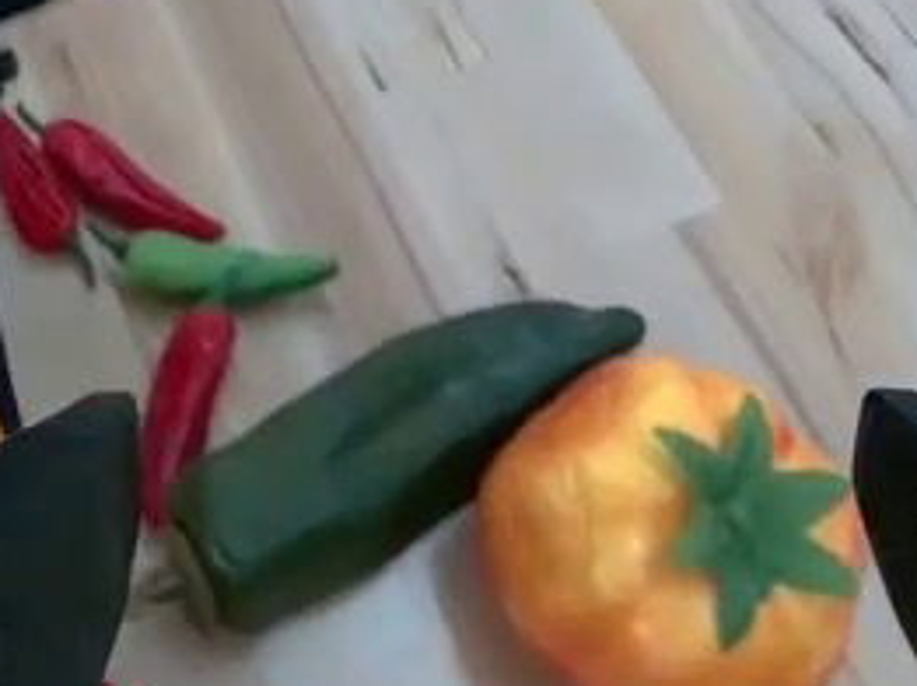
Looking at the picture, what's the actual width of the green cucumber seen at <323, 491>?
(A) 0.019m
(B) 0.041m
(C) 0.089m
B
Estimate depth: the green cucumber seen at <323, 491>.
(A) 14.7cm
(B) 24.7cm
B
